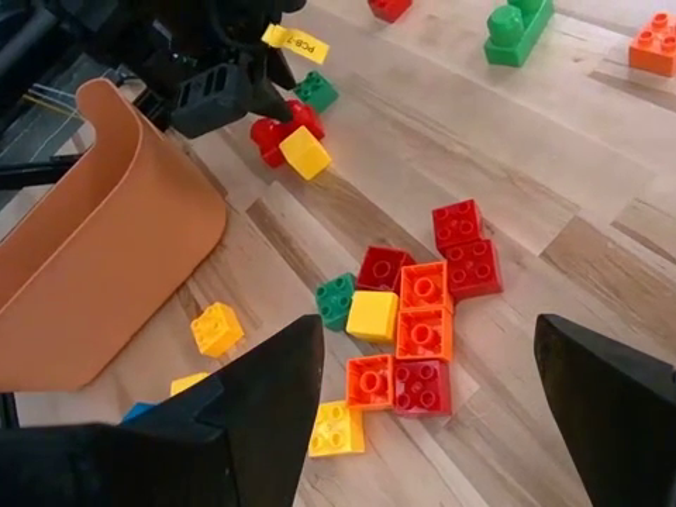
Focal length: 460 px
Would the small green plastic brick seen at 516,23 sit on the right once the photo is rotated through 180 degrees? no
From the camera's view, which side of the gripper is the small green plastic brick seen at 516,23 not on, left or right? left
Were the photo printed and hung upside down on a wall, which of the small red plastic brick seen at 421,375 or the small green plastic brick seen at 516,23 would be seen nearer the floor? the small green plastic brick
If you slide a card upward over the picture from the bottom, which of the small green plastic brick seen at 516,23 or the small red plastic brick seen at 421,375 disappears sooner? the small red plastic brick
